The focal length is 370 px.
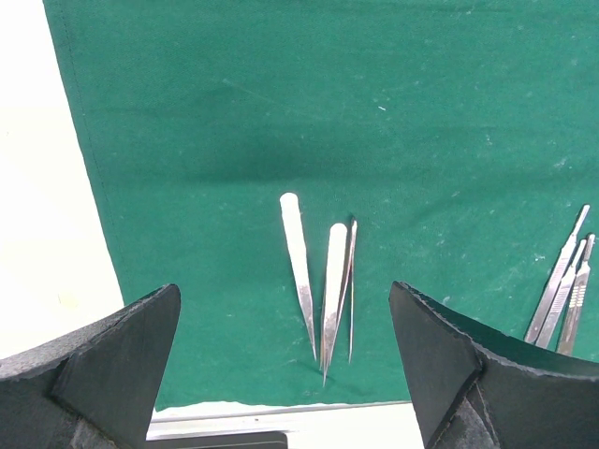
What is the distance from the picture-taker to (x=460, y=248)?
0.811 feet

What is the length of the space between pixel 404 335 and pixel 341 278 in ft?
0.404

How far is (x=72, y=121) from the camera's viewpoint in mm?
190

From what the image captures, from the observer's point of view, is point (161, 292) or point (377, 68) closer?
point (161, 292)

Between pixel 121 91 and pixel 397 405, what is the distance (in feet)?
1.055

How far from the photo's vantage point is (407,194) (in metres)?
0.224

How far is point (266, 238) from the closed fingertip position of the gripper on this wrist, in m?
0.088

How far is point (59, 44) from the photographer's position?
172 millimetres

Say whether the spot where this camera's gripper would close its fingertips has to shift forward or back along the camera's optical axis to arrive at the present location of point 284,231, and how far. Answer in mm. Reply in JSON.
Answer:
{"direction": "forward", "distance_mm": 83}

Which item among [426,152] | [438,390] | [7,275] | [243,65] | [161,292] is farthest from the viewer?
[7,275]

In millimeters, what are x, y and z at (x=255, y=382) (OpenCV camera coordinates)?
(-41, 125, 294)

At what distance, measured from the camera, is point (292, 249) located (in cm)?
23.8

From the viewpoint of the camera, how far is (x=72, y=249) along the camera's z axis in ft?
0.751

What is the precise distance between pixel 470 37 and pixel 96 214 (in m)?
0.231

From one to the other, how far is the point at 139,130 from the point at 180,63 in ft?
0.138

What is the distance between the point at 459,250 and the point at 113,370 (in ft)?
0.719

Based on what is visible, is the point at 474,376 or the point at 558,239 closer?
the point at 474,376

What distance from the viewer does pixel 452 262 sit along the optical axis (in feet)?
0.828

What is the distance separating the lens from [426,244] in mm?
243

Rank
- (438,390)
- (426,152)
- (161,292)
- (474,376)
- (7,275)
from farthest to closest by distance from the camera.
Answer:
(7,275) > (426,152) > (161,292) > (438,390) > (474,376)

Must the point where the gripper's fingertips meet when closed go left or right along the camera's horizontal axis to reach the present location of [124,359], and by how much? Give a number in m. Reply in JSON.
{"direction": "left", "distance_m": 0.042}

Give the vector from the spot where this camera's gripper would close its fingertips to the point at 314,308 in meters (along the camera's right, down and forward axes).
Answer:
(0.015, 0.034, 0.114)

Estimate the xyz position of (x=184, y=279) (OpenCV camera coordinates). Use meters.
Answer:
(-0.080, 0.034, 0.243)

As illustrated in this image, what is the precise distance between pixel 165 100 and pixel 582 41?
0.723 ft

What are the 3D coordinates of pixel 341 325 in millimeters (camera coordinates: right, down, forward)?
(26, 73, 272)

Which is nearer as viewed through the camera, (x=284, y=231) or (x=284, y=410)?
(x=284, y=231)

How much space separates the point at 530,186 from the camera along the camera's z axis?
22.8 centimetres
